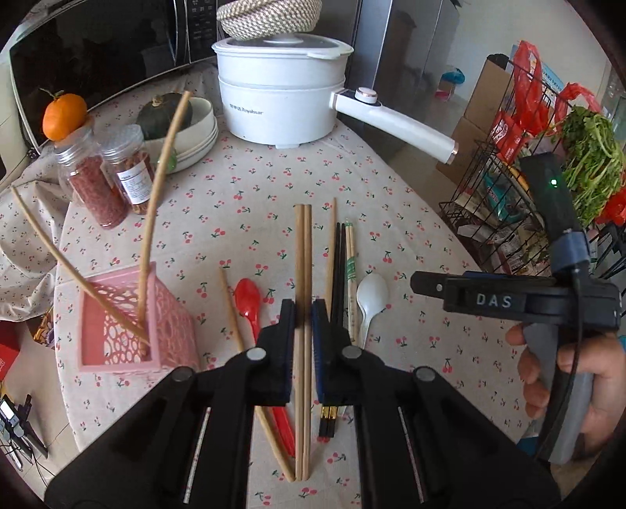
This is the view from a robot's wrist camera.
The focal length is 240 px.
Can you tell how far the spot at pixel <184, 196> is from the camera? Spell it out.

Thirty-one centimetres

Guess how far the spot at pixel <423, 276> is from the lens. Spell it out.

Seventeen centimetres

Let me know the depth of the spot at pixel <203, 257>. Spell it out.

Twenty-six centimetres

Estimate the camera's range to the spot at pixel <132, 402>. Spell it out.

Sixteen centimetres

